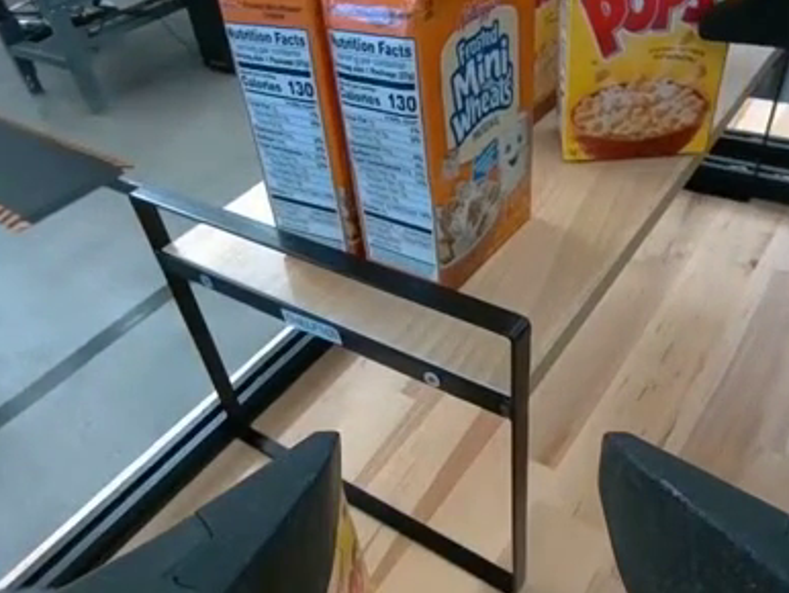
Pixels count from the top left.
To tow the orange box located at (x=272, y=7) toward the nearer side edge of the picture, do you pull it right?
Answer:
No.
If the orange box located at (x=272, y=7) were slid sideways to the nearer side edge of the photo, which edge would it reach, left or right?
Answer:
Left.
